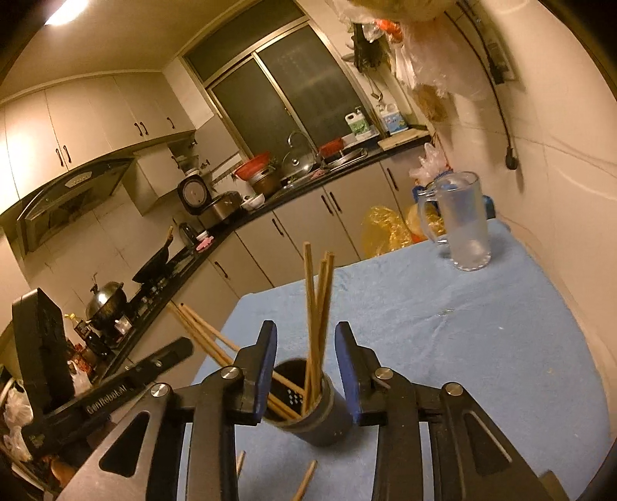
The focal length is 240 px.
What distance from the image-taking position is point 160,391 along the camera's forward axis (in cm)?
6.4

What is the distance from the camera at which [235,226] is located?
1.597 m

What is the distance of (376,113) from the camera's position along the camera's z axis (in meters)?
1.368

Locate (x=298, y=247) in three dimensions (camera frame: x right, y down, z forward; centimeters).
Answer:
(-3.6, -13.2, 160.0)

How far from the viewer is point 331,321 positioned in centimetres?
41.5

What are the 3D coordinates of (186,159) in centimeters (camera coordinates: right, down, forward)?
(-103.8, -94.3, 175.0)

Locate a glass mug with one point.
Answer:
(462, 227)

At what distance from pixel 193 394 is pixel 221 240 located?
152.2 centimetres

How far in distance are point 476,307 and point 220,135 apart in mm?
2116

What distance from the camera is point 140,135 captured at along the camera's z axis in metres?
1.174

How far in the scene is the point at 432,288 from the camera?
1.142 feet

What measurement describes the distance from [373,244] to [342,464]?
660mm

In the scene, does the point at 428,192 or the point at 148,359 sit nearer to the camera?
the point at 148,359

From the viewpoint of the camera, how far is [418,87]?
556mm

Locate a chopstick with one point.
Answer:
(309, 292)

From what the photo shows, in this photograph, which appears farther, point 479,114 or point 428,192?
point 479,114

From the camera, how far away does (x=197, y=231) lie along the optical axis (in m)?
1.812

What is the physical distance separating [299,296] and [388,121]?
4.723 feet

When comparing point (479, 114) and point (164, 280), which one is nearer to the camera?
point (479, 114)
